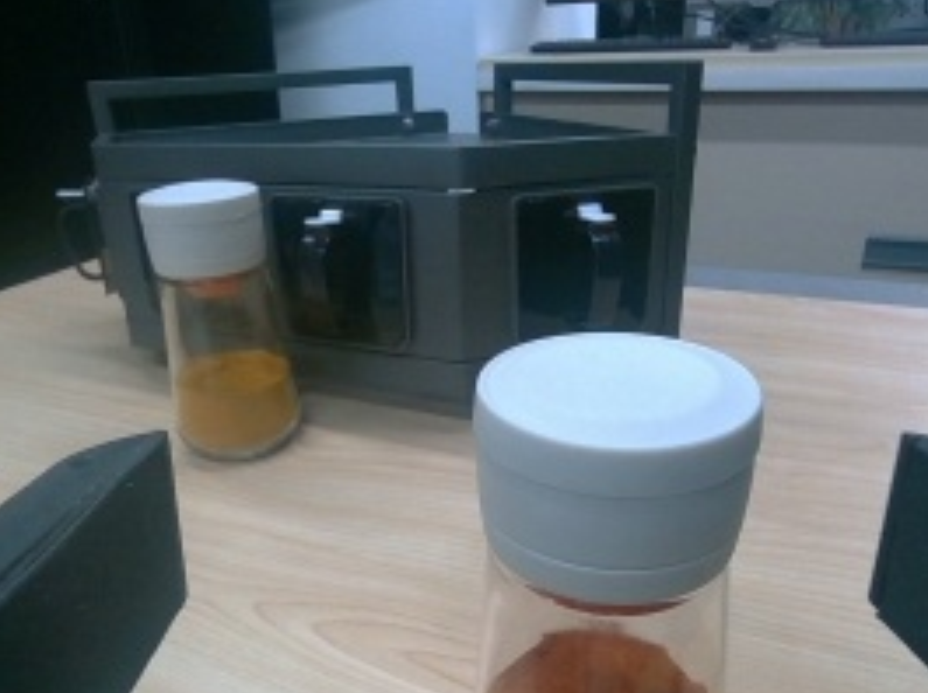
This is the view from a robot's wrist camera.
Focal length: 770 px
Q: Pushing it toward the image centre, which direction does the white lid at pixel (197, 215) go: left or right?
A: right
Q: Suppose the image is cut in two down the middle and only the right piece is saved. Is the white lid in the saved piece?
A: no
